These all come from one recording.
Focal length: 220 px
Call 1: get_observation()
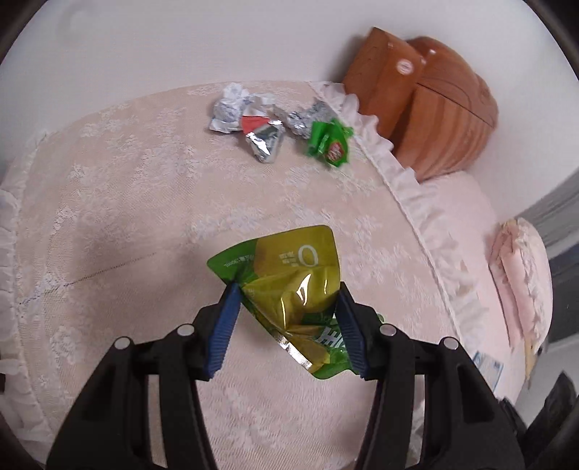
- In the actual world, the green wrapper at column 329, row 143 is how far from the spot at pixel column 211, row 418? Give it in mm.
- 338 mm.
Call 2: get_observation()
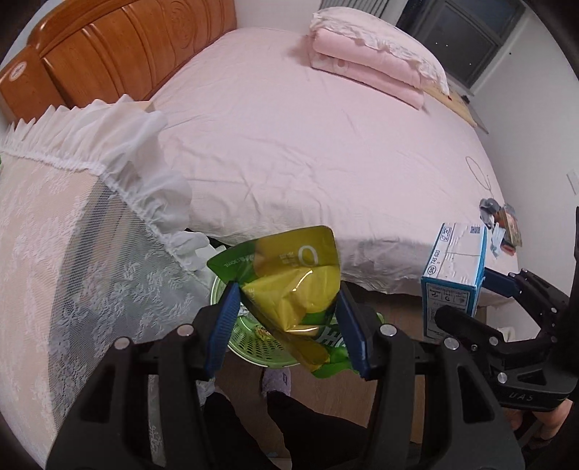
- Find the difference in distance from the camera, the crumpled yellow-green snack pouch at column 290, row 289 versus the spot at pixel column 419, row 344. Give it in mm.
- 34 mm.
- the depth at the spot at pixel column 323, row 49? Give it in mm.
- 739 mm.
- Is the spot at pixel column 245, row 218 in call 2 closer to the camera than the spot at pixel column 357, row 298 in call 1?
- Nope.
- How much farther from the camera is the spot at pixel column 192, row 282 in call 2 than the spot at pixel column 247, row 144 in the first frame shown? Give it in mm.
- 96 mm.
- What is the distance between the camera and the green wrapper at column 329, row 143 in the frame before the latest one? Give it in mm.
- 275 mm.
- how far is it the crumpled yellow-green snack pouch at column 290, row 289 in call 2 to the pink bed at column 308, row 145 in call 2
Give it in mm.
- 608 mm.
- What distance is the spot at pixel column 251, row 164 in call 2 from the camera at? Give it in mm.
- 565 mm.
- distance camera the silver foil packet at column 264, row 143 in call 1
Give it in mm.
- 254 mm.
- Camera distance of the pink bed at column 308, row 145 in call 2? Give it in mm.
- 628 mm.
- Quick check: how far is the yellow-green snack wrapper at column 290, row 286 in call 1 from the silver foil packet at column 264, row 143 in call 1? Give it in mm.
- 207 mm.
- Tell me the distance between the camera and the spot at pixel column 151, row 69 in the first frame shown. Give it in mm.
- 234 mm.
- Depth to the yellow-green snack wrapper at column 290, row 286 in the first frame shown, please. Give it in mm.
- 100 mm.
